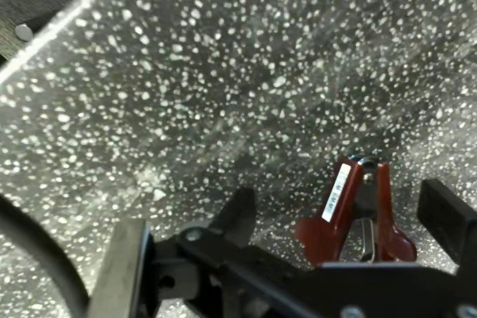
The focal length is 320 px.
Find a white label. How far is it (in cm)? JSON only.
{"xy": [345, 169], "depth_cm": 14.9}
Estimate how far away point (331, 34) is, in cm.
12.4
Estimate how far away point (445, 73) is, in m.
0.147
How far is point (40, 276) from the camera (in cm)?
14.5
